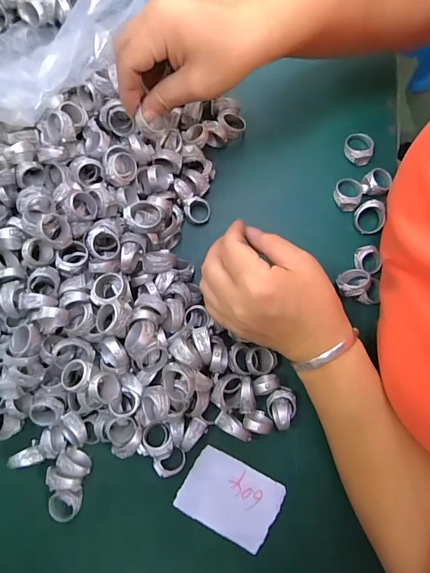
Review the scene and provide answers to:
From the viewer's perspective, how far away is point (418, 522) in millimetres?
251

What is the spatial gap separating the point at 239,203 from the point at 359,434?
0.741 feet

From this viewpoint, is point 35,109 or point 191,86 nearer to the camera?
point 191,86

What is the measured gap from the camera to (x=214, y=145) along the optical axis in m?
0.37

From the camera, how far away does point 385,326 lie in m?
0.28

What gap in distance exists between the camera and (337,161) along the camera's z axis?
367 mm

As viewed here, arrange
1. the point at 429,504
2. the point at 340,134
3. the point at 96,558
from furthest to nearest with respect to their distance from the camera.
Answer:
the point at 340,134, the point at 96,558, the point at 429,504

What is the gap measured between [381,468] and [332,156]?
273 millimetres

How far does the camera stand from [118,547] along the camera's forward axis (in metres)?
0.31

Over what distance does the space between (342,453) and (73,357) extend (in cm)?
21.8

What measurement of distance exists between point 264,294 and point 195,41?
0.18 meters

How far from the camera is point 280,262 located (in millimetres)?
281

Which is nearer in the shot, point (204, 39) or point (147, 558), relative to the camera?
point (204, 39)

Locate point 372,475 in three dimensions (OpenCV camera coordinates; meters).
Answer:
(0.110, 0.132, 0.264)

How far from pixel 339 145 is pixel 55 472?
15.04 inches

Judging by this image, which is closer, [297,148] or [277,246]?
[277,246]

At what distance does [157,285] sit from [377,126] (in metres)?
0.26

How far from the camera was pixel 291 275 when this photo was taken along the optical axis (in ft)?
0.87

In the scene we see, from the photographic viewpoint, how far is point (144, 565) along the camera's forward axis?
309 millimetres

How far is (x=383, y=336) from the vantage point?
28.1 centimetres

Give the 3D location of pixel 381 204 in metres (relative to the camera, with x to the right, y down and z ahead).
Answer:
(0.149, -0.073, 0.338)

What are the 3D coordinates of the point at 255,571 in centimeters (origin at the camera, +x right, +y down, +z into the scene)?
(3.4, 23.9, 31.8)

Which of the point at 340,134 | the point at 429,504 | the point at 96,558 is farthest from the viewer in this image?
the point at 340,134
